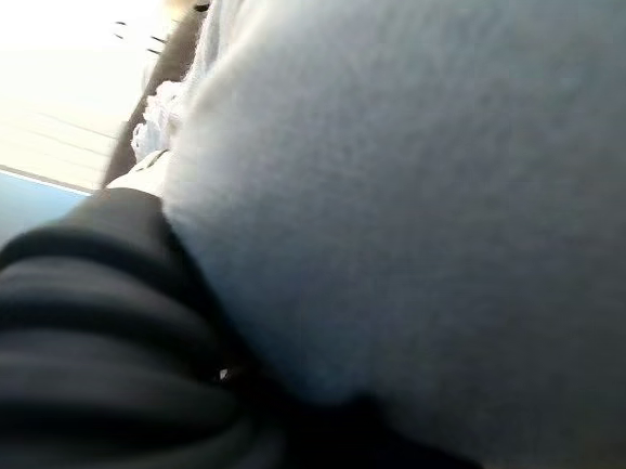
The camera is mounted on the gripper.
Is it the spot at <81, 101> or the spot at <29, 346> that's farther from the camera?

The spot at <81, 101>.

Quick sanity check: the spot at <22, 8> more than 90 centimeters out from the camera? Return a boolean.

True

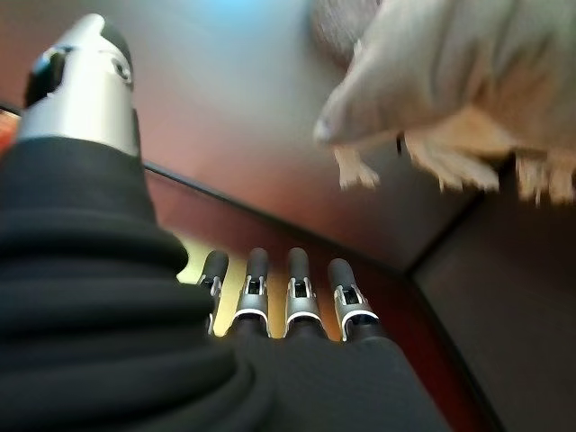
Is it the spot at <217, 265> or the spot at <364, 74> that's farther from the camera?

The spot at <364, 74>.

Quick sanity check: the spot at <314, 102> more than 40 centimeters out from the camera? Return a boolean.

True

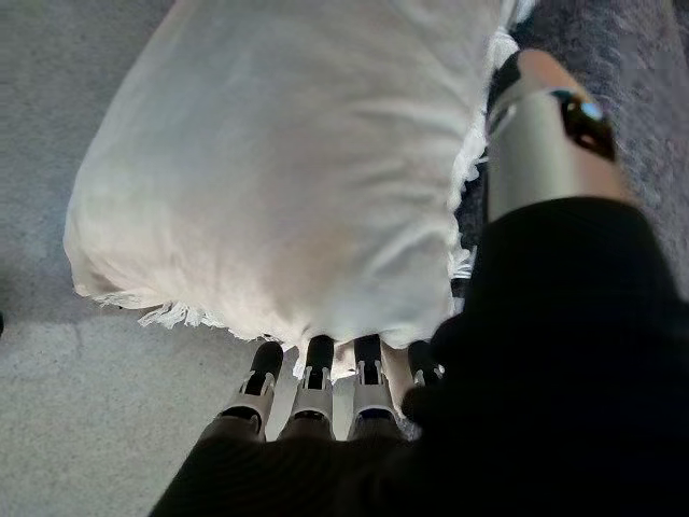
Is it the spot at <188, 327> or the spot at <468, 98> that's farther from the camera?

The spot at <188, 327>.

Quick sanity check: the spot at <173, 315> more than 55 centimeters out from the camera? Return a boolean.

False

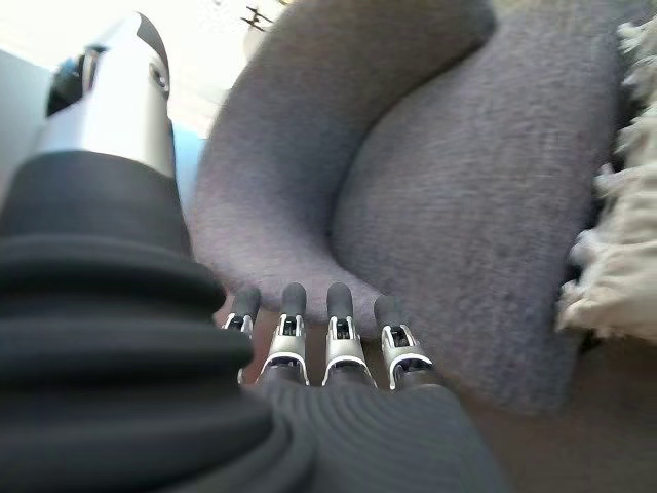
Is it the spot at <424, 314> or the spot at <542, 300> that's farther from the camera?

The spot at <424, 314>.

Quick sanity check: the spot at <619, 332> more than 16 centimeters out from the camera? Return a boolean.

True

